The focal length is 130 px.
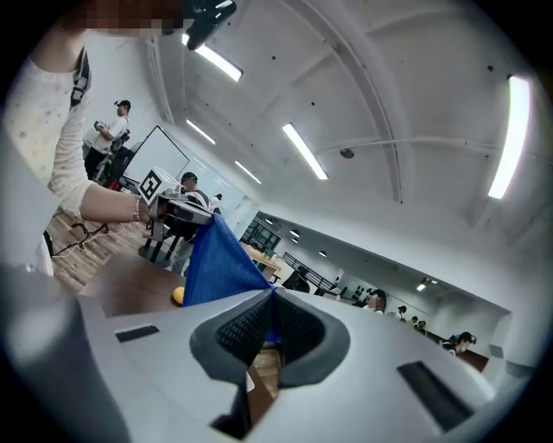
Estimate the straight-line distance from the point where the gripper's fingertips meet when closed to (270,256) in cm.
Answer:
374.6

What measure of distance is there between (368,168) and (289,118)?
192.3 centimetres

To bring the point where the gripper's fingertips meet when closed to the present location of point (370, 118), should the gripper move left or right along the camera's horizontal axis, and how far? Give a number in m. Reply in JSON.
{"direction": "right", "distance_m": 1.408}

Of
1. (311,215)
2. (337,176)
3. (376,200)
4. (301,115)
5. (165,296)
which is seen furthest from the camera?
(311,215)

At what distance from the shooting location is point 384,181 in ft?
6.88

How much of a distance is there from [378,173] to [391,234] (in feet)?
3.90

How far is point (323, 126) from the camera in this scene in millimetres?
2036

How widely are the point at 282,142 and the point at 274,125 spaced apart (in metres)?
0.50

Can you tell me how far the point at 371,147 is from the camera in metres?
1.75

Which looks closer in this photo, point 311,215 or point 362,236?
point 362,236

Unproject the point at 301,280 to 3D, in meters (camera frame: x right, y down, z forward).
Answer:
(0.289, 0.628, 1.410)

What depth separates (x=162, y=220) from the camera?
236 mm

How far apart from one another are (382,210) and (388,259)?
1.02 metres

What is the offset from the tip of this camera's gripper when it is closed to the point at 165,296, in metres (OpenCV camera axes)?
(-0.578, 0.323, 0.414)

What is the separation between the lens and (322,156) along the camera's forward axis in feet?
8.88

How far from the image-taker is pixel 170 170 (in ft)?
6.66

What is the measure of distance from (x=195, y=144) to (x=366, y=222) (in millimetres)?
5883

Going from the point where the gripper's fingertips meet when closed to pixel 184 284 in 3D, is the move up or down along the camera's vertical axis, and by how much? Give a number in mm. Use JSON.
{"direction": "down", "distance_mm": 336}

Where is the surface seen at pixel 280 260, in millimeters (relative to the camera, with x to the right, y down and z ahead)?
(128, 976, 3537)

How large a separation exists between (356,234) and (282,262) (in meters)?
1.95

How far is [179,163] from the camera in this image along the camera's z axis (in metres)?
2.13

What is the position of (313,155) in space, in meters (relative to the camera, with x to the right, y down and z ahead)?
(0.598, -1.120, 1.897)

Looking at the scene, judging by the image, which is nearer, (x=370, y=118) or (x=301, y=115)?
(x=370, y=118)

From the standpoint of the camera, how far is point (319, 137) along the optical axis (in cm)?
231.6

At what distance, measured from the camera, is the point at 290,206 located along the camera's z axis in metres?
4.55

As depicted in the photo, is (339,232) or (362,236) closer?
(362,236)

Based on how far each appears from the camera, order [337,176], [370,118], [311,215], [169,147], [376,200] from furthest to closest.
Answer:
[311,215]
[337,176]
[376,200]
[169,147]
[370,118]
